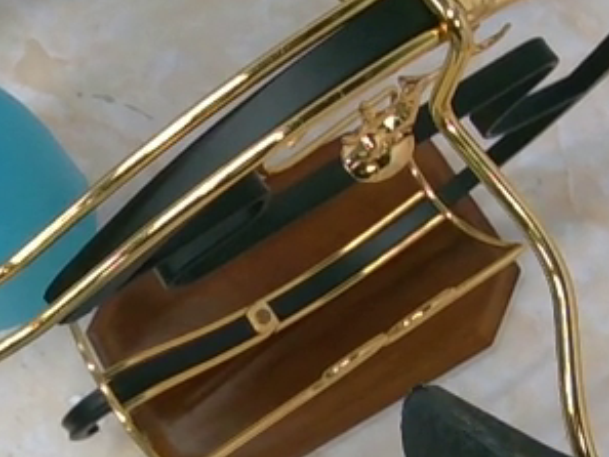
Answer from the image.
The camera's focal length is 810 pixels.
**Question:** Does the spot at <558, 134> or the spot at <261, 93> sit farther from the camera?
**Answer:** The spot at <558, 134>

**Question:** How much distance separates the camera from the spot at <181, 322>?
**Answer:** Around 42 cm

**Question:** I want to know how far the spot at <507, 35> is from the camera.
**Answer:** Around 49 cm

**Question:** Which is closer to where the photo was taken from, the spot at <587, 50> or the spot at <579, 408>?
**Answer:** The spot at <579, 408>

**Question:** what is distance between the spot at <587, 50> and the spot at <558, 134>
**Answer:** Around 5 cm

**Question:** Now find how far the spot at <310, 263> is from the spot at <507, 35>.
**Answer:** Around 18 cm

